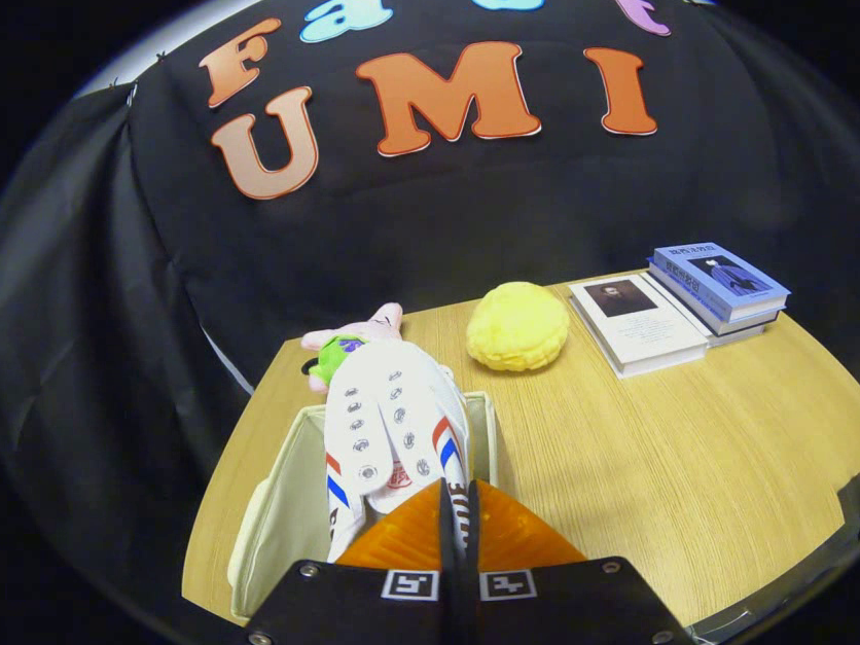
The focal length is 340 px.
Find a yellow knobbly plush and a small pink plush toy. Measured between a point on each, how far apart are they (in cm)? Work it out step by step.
Yellow knobbly plush: pixel (517, 321), depth ≈ 46.3 cm
Small pink plush toy: pixel (334, 342), depth ≈ 49.9 cm
Gap across the image ≈ 27.7 cm
Depth gap = 49.9 − 46.3 = 3.6 cm
Straight-line distance = √(gap across the image² + depth gap²) = √(27.7² + 3.6²) = 27.9 cm
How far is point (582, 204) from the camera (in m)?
0.69
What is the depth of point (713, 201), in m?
0.64
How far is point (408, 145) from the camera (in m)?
0.60
